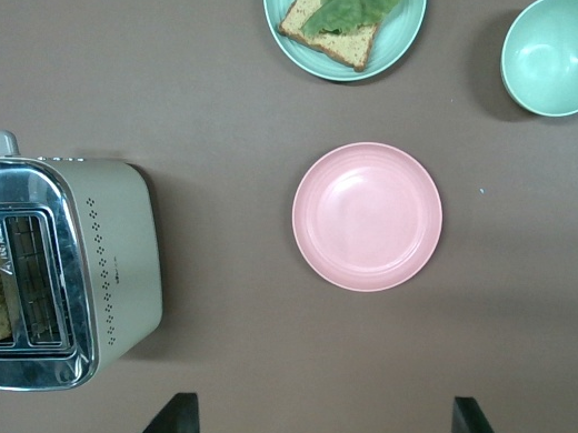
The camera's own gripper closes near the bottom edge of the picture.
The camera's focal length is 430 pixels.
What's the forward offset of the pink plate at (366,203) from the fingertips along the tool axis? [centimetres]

43.2 cm

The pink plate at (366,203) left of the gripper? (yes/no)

No

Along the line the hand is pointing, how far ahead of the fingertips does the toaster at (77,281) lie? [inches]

11.0 in

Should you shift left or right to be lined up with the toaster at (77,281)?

Left

